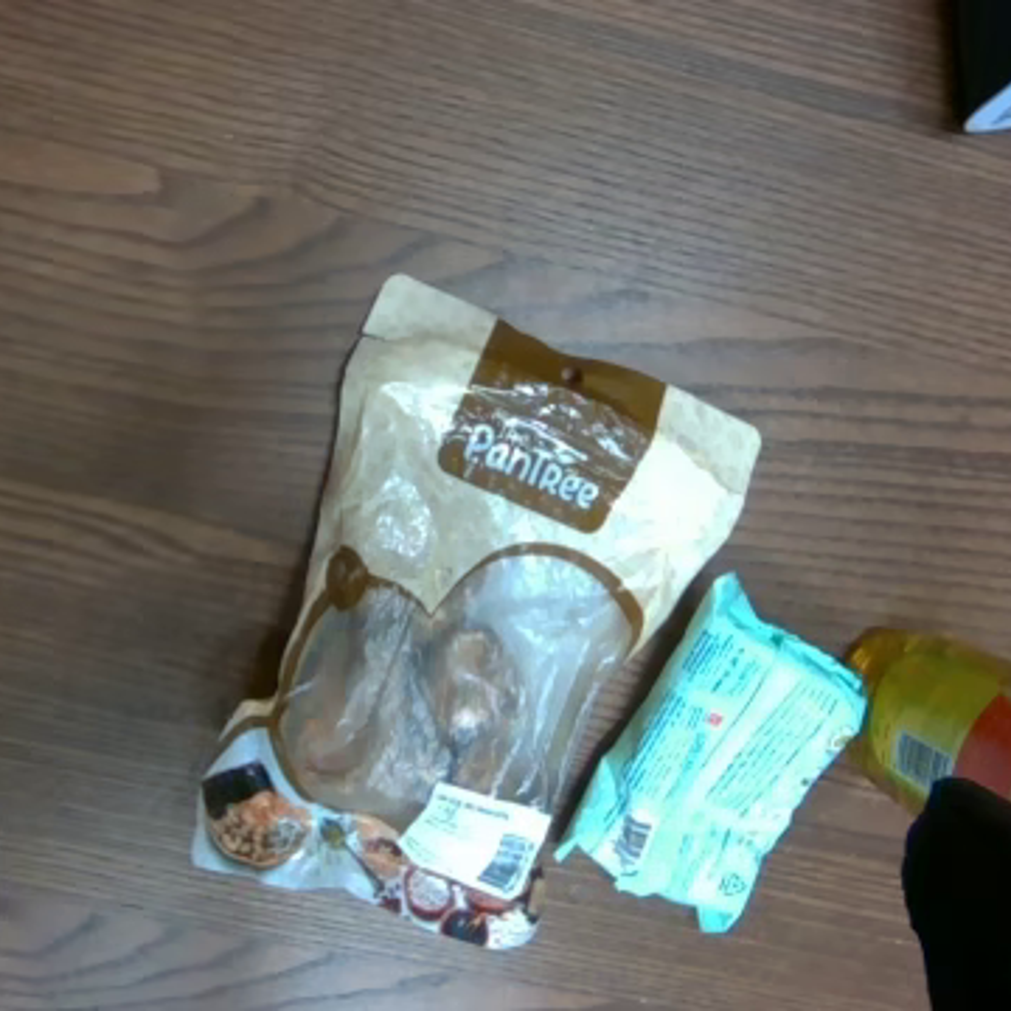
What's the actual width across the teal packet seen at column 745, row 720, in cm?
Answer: Approximately 7.1 centimeters.
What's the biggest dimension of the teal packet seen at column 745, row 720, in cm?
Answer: It's about 11.6 centimeters long.
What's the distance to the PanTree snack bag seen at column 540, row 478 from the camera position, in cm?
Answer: I'd estimate 33.2 centimeters.
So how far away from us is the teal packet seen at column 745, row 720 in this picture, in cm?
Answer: Looks like 33.6 centimeters.
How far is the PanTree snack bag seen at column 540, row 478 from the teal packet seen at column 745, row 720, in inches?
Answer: Somewhere around 4.6 inches.
